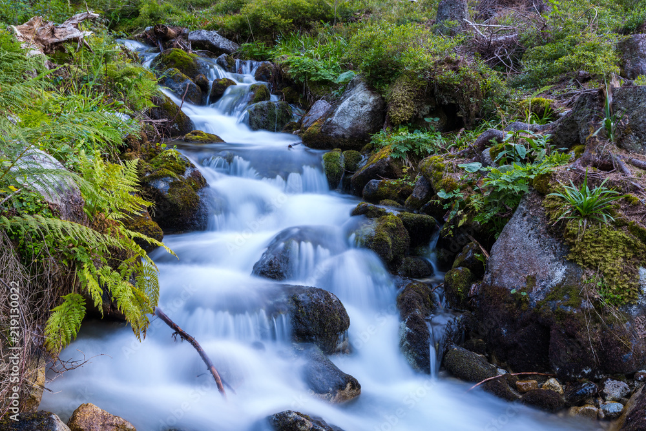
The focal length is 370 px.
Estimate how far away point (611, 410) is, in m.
3.002
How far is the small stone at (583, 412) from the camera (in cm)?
307.0
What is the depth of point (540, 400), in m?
3.197
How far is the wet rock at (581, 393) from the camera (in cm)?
318.0
